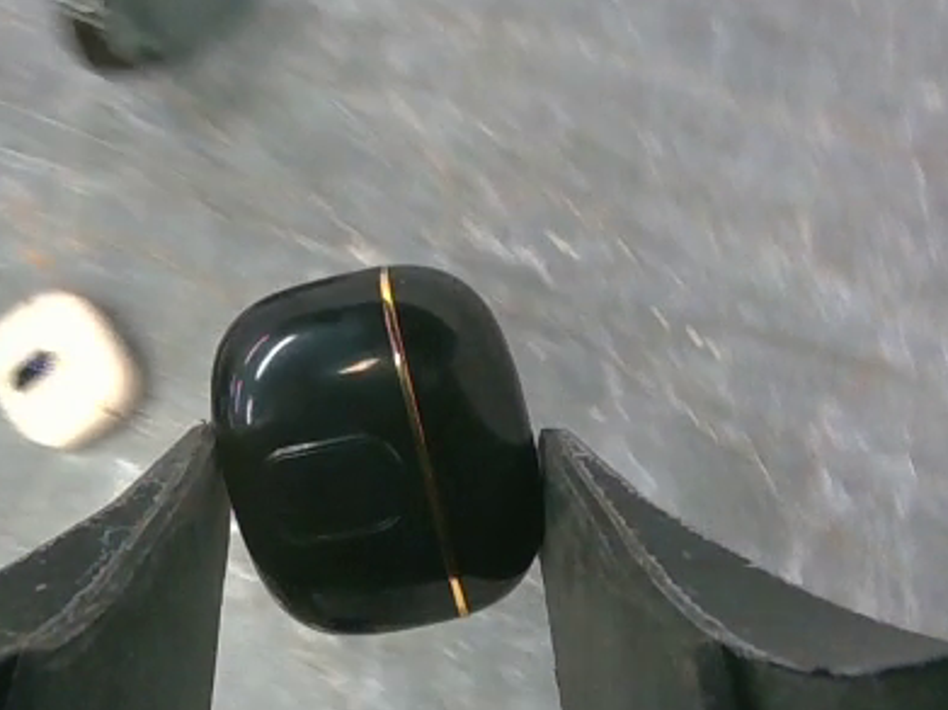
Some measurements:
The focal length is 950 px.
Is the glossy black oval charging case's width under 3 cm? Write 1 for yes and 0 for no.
0
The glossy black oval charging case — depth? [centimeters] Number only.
12.7
